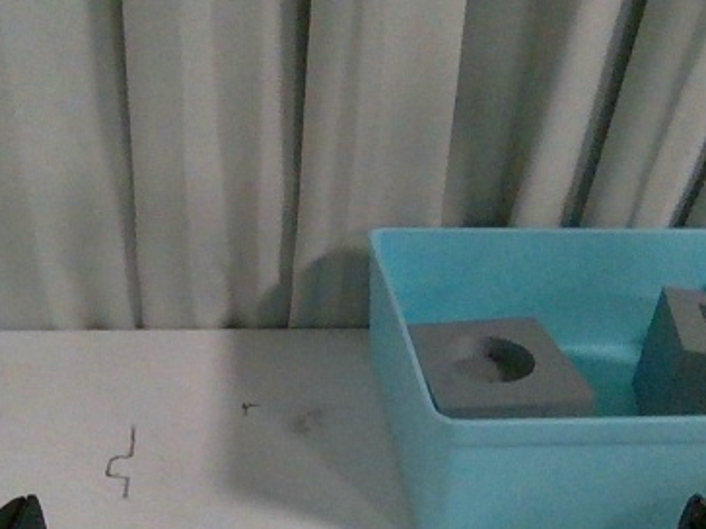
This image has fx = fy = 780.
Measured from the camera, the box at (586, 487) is 408mm away.
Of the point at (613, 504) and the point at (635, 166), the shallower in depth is the point at (613, 504).
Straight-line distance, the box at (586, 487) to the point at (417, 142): 270mm.
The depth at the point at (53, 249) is 582mm.
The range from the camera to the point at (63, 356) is 586mm.
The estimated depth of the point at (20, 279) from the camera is 591mm.
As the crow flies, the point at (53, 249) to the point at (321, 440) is 255mm.
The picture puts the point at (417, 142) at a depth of 571mm.
